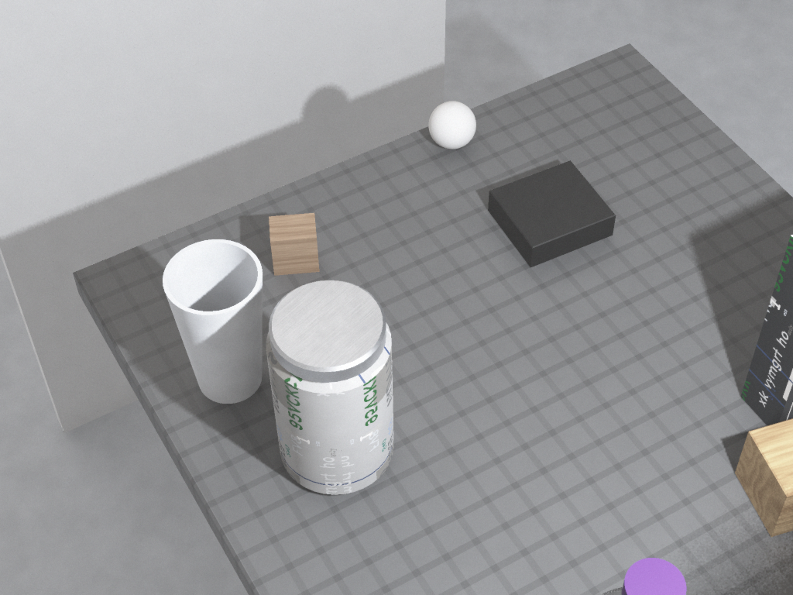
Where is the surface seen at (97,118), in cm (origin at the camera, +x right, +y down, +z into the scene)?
(-30.9, -18.6, 143.4)

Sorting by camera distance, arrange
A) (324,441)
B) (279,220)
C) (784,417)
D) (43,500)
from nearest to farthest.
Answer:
(324,441) → (784,417) → (279,220) → (43,500)

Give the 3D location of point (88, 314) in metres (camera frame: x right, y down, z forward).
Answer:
(-0.363, 0.020, 1.630)

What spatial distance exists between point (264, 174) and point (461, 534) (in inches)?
30.72

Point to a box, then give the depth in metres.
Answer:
[550,213], 1.086 metres

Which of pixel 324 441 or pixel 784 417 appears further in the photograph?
pixel 784 417

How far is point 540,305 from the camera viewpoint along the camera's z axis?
1.058m

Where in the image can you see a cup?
[224,332]

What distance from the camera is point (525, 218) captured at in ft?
3.552

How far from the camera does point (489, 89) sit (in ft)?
7.095

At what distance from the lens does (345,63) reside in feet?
5.138

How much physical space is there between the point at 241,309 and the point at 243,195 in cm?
72.8

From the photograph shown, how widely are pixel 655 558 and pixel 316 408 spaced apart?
264 mm

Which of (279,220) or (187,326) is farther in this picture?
(279,220)

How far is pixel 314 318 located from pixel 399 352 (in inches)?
6.87

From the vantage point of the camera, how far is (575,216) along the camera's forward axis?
1.084m

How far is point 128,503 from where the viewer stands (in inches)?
66.60

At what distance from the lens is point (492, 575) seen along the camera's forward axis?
35.92 inches

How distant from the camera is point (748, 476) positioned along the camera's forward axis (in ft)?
3.079
